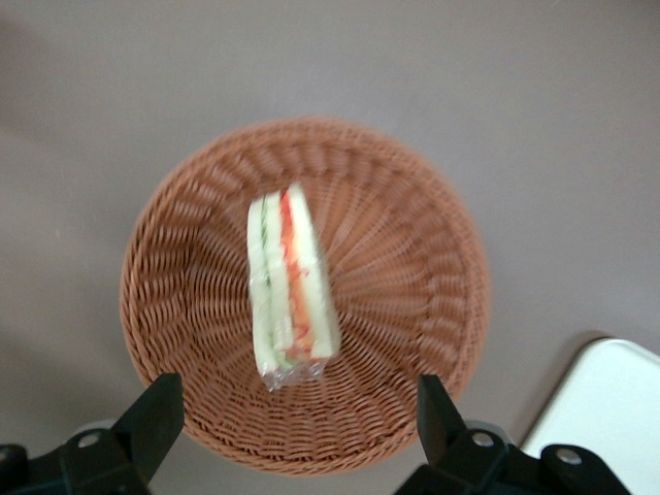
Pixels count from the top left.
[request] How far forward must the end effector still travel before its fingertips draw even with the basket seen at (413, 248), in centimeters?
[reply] In the pointing direction, the distance still to close between the jaws and the basket seen at (413, 248) is 20.1 cm.
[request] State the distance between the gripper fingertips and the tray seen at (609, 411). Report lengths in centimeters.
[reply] Straight-line range from the fingertips to the tray seen at (609, 411): 38.1 cm.
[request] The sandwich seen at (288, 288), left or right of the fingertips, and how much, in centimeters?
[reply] Centering the tool tip on the sandwich seen at (288, 288) calls for a sideways translation of 1.7 cm left.
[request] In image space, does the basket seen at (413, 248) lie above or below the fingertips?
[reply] The basket seen at (413, 248) appears above the fingertips in the picture.
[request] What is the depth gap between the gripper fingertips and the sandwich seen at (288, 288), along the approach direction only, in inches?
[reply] The along-axis distance from the fingertips to the sandwich seen at (288, 288) works out to 4.1 in.
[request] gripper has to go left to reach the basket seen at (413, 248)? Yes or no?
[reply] No.
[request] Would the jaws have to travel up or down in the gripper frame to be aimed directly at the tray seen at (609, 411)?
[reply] To aim directly at the tray seen at (609, 411), the end effector must shift, in its own frame, down.
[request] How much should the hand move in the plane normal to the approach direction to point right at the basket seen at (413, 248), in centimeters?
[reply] To center the basket seen at (413, 248) on the tool axis, the gripper moves 8.5 cm right and 2.4 cm up.
